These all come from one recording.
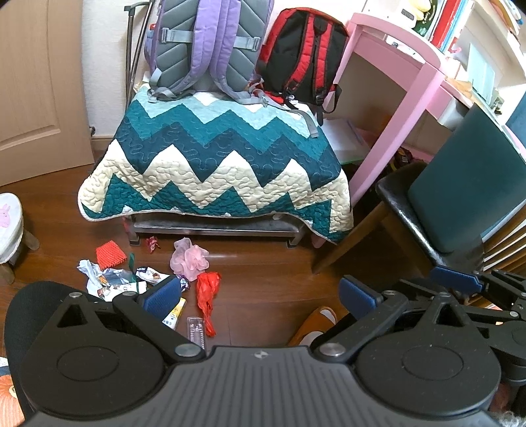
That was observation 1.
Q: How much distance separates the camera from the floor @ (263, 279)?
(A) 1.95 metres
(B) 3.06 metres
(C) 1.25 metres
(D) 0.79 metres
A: (D) 0.79 metres
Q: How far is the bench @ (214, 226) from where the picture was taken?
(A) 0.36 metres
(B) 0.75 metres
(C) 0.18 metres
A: (B) 0.75 metres
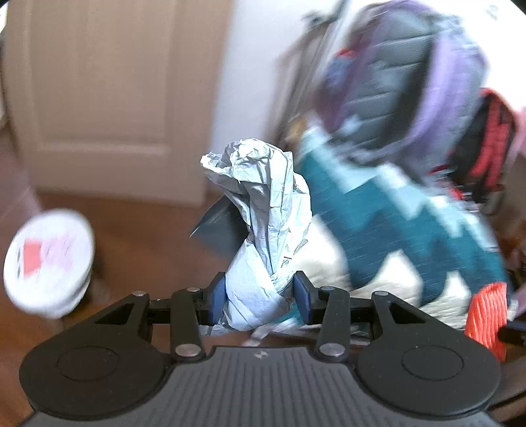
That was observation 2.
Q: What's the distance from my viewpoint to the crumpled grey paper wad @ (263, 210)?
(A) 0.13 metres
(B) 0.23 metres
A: (A) 0.13 metres
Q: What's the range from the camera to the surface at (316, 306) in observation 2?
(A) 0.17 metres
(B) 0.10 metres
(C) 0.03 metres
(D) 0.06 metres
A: (B) 0.10 metres
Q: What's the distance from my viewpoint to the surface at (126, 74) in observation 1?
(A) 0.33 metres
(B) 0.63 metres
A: (B) 0.63 metres
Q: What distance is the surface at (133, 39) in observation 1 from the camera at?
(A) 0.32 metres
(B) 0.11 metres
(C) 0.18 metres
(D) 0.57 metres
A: (D) 0.57 metres
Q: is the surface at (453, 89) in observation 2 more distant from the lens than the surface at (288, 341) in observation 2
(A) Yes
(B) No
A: (B) No
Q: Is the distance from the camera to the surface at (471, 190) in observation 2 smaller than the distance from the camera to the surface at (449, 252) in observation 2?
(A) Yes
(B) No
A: (B) No
